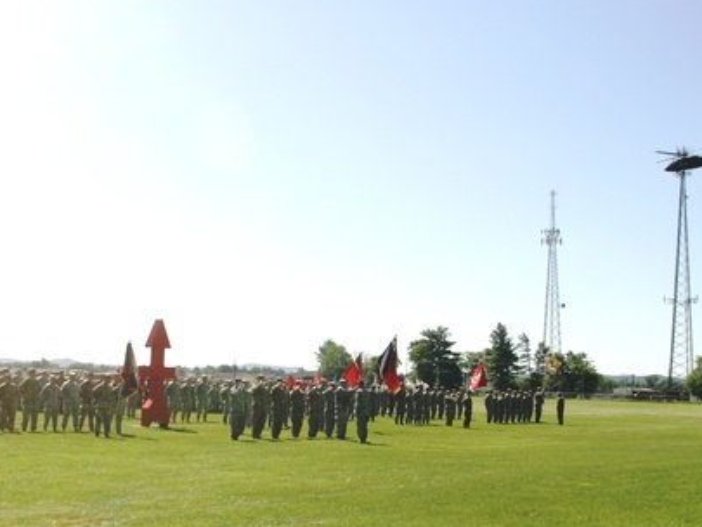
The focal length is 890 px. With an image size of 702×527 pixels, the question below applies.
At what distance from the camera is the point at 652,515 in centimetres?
1009

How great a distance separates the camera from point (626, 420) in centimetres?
4809

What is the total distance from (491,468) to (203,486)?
5.82m

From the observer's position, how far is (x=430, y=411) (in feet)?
141

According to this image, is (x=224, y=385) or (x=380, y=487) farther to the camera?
(x=224, y=385)

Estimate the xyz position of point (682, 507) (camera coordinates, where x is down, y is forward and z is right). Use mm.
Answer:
(2882, 10581, 3853)

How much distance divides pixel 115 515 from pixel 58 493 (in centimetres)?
248

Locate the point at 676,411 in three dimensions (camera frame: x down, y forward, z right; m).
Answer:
(10.62, 63.91, 22.79)

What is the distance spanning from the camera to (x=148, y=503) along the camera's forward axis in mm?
11926

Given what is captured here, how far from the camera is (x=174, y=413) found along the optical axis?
1656 inches

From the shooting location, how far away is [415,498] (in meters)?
12.4

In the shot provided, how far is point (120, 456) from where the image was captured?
753 inches

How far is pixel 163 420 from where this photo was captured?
1270 inches

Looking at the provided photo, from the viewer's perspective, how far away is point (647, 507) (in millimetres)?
10715

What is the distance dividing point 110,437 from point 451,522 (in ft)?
58.9

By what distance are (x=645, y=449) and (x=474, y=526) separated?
46.4ft

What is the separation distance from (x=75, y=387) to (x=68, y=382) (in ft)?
1.09

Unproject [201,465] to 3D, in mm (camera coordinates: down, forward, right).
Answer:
(4087, 17602, -3019)

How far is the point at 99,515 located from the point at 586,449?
15.4 m
